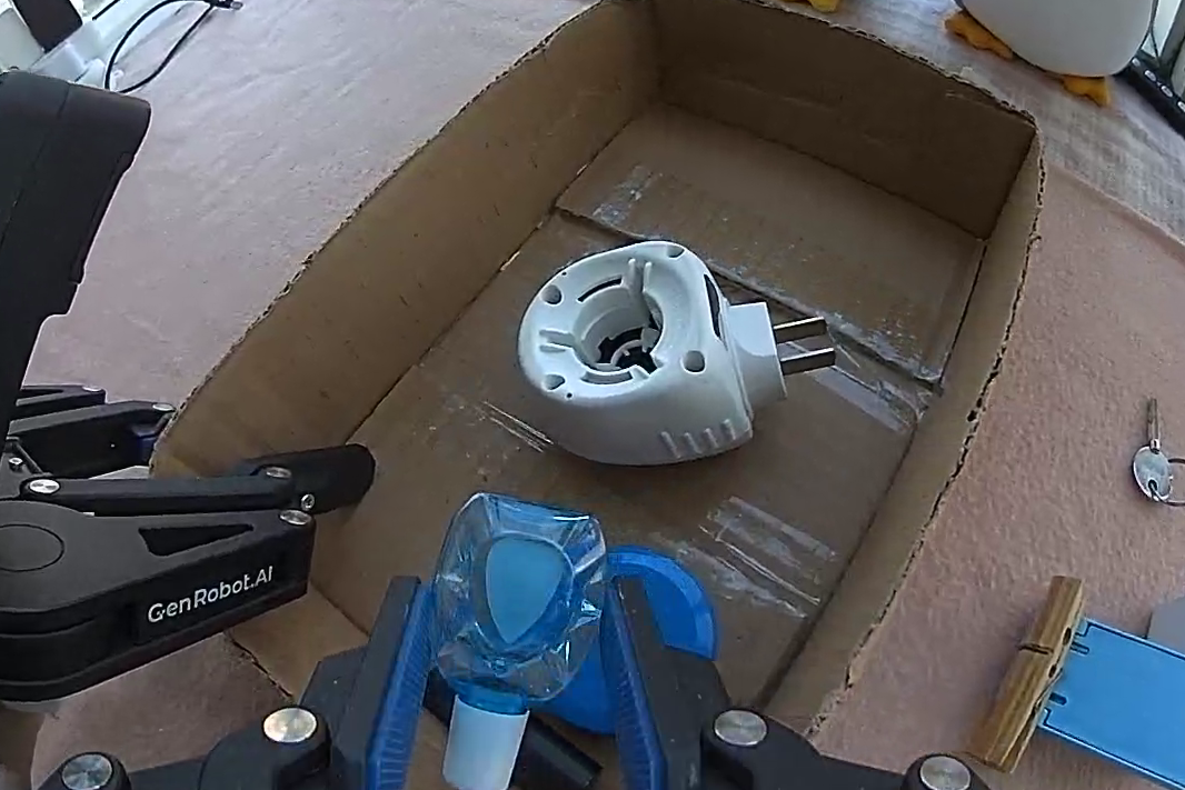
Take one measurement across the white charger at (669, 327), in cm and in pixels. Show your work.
Actual size ≈ 5.9 cm
Edges: (649, 241), (700, 456)
Apparent size = sqrt((700 - 649)^2 + (456 - 241)^2) = 221 px
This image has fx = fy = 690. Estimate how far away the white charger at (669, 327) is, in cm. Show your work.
Depth = focal length * actual size / apparent size = 690 * 5.9 / 221 = 18.4 cm
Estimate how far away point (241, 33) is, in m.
0.406
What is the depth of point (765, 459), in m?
0.198
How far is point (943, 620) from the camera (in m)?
0.169
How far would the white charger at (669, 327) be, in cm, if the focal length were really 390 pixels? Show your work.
Depth = focal length * actual size / apparent size = 390 * 5.9 / 221 = 10.4 cm
